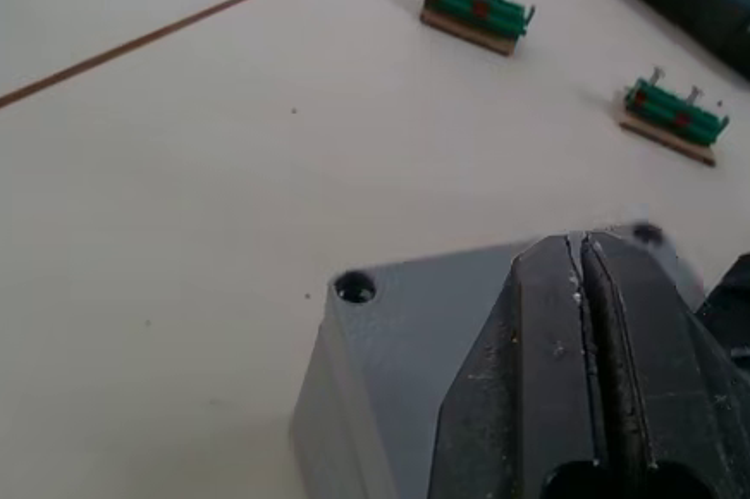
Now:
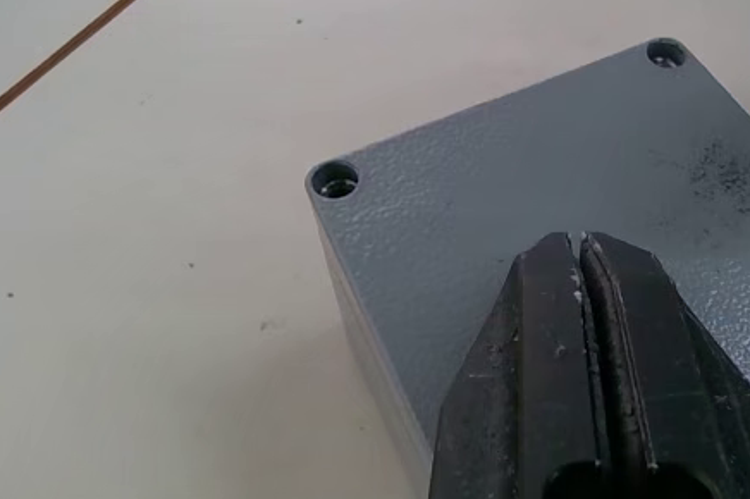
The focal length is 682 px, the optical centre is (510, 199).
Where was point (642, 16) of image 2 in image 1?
[593, 189]
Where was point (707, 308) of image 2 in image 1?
hidden
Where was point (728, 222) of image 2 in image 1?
hidden
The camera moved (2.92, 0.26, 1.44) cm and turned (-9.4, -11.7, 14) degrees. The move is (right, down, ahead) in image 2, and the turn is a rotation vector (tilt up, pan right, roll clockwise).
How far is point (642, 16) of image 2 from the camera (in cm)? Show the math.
In image 1: (593, 189)
Lens distortion: small
With the camera's turn undone = (593, 189) rotated by (9.4, 11.7, -14) degrees = (722, 34)
Parallax in x = 722 − 642 = 80 px
Pixels from centre = 722 − 510 = 212 px
Depth = (focal length × move right − pixels from centre × move ahead) / parallax = (682 × 2.92 − 212 × 1.44) / 80 = (1991.44 − 305.28) / 80 = 1686.16 / 80 = 21.1 cm
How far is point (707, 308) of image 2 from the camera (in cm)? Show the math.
In image 1: hidden, so can't triangulate
Depth ≈ 10.6 cm
